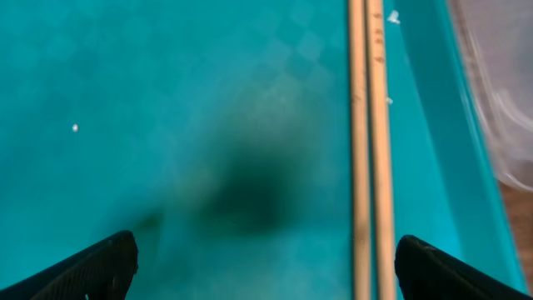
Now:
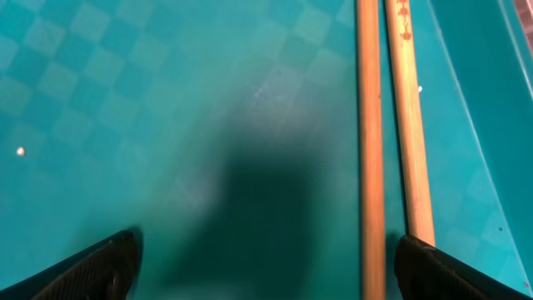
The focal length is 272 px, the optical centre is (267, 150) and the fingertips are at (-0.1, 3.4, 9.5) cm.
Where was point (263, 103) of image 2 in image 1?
[269, 105]
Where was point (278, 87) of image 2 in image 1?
[282, 91]
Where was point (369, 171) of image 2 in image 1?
[358, 161]
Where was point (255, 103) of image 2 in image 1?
[263, 104]
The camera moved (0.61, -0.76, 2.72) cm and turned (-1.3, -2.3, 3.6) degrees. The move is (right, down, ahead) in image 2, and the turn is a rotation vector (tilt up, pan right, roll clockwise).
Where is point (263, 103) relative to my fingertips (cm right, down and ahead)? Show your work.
Match in image 1: (269, 105)
Lens distortion: small
Without the rotation = (269, 105) rotated by (1.3, 2.3, -3.6) degrees = (277, 98)
Parallax in x = 277 − 263 = 14 px
Pixels from centre = 277 − 267 = 10 px
Depth = (focal length × move right − pixels from centre × move ahead) / parallax = (272 × 0.61 − 10 × 2.72) / 14 = (165.92 − 27.2) / 14 = 138.72 / 14 = 9.9 cm
Right of the camera = (x − centre x) × depth / focal length = (263 − 267) × 9.9 / 272 = -0.1 cm
Down from the camera = (y − centre y) × depth / focal length = (103 − 150) × 9.9 / 272 = -1.7 cm
From the fingertips = (right, down, depth) − fingertips = (-0.1, -1.7, 9.9) − (-0.1, 3.4, 9.5) = (0.0, -5.1, 0.4) cm
Between the fingers? no
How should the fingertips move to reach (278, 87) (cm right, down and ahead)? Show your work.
Match in image 1: (282, 91)
Lens distortion: small
Without the rotation = (282, 91) rotated by (1.3, 2.3, -3.6) degrees = (289, 83)
Parallax in x = 289 − 278 = 11 px
Pixels from centre = 289 − 267 = 22 px
Depth = (focal length × move right − pixels from centre × move ahead) / parallax = (272 × 0.61 − 22 × 2.72) / 11 = (165.92 − 59.84) / 11 = 106.08 / 11 = 9.6 cm
Right of the camera = (x − centre x) × depth / focal length = (278 − 267) × 9.6 / 272 = 0.4 cm
Down from the camera = (y − centre y) × depth / focal length = (87 − 150) × 9.6 / 272 = -2.2 cm
From the fingertips = (right, down, depth) − fingertips = (0.4, -2.2, 9.6) − (-0.1, 3.4, 9.5) = (0.5, -5.6, 0.1) cm
Between the fingers? no
